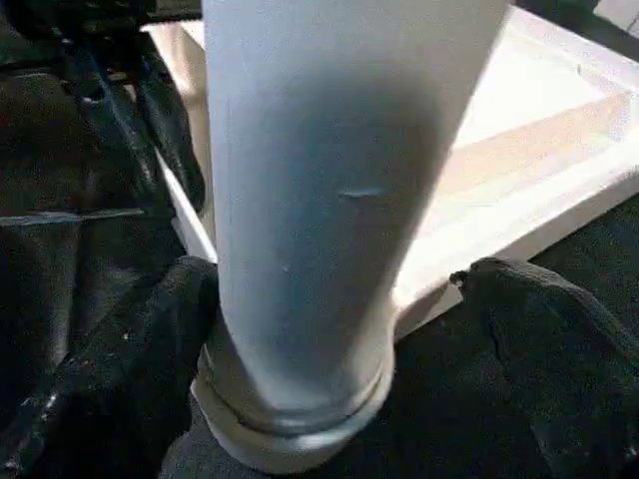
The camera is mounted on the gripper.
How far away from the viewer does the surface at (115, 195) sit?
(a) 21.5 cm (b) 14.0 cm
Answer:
a
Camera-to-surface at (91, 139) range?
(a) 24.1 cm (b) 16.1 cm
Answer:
a
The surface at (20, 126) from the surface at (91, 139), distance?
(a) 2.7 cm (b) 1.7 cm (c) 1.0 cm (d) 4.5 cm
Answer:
d
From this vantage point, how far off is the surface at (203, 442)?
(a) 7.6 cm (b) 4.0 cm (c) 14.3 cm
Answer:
c
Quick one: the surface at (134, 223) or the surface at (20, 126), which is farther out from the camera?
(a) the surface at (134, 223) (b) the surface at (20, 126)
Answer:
b
